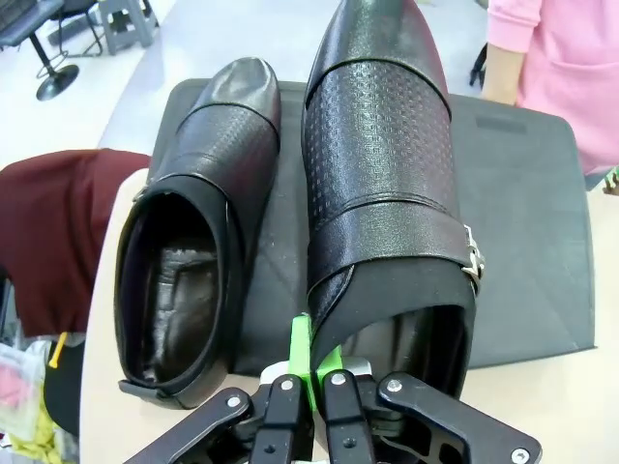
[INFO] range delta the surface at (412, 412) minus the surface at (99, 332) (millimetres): -232
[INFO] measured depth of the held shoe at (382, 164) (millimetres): 123
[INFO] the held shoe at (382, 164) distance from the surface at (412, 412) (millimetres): 83
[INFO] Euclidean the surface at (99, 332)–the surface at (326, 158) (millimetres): 317
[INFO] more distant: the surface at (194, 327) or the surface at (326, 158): surface at (194, 327)
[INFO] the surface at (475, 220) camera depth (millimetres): 281
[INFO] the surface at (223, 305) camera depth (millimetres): 169
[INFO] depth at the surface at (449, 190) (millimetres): 131
